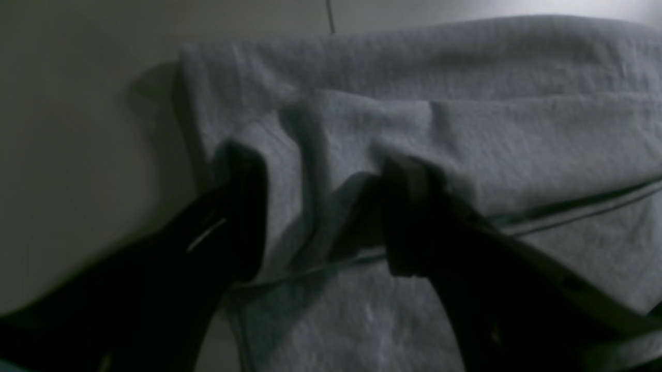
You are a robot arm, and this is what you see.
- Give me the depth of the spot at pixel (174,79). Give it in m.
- About 0.110 metres from the camera.
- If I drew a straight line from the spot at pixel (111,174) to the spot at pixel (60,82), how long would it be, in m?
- Approximately 0.037 metres.
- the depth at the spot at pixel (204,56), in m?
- Estimated at 0.108 metres.
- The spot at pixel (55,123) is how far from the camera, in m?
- That's 0.100 metres.
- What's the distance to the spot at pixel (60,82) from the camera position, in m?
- The camera is 0.100 metres from the spot at pixel (60,82).
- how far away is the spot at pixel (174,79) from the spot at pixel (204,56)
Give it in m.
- It's about 0.015 metres.
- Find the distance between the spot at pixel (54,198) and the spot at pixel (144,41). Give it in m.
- Roughly 0.067 metres in a straight line.
